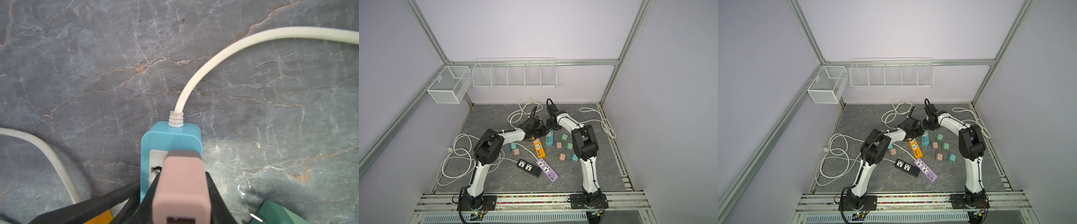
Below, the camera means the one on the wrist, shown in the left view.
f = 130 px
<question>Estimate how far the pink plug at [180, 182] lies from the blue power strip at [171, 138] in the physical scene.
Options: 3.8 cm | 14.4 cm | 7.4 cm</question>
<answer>3.8 cm</answer>
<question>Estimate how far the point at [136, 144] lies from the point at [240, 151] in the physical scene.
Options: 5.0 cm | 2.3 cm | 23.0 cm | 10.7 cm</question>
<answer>10.7 cm</answer>
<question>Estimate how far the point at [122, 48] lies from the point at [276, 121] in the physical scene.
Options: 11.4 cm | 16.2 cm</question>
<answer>16.2 cm</answer>
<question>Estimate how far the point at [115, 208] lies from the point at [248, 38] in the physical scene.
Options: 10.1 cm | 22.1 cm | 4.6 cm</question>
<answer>22.1 cm</answer>
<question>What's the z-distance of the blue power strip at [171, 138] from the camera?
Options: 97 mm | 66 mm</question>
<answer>97 mm</answer>
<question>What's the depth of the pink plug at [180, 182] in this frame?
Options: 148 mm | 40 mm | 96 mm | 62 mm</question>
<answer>62 mm</answer>
